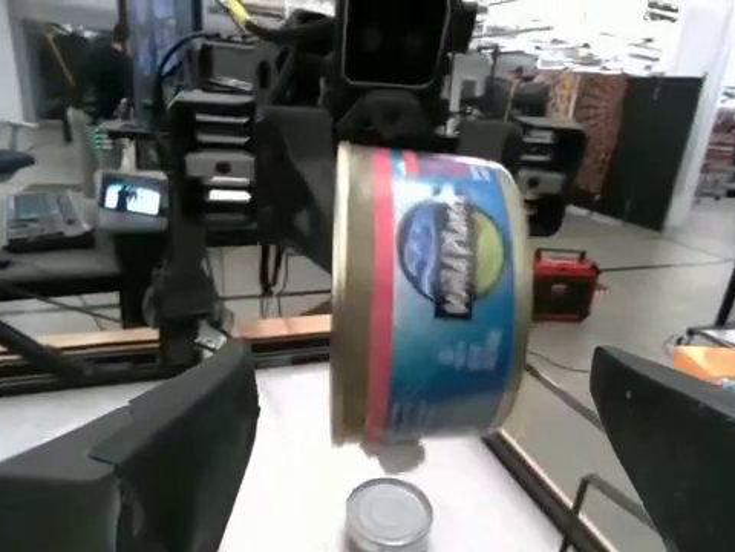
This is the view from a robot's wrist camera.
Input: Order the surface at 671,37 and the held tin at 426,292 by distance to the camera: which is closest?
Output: That would be the held tin at 426,292.
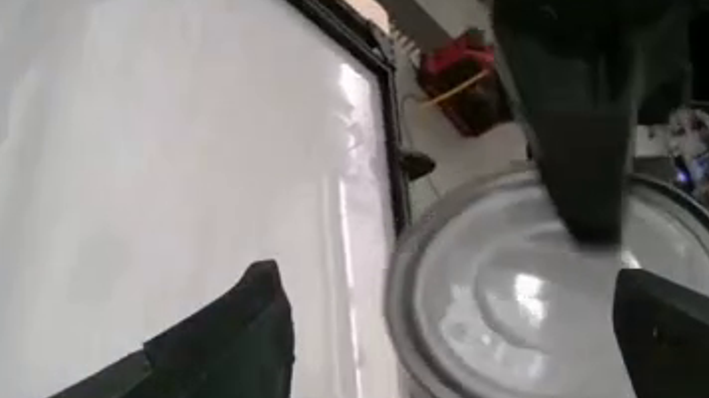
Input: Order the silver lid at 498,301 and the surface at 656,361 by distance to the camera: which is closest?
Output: That would be the surface at 656,361.
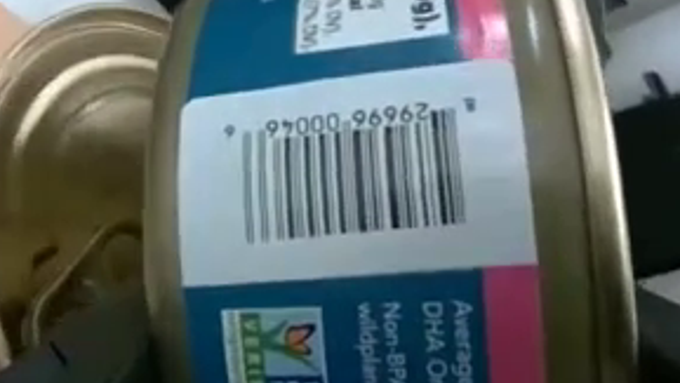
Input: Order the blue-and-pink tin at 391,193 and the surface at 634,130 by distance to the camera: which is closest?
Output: That would be the blue-and-pink tin at 391,193.
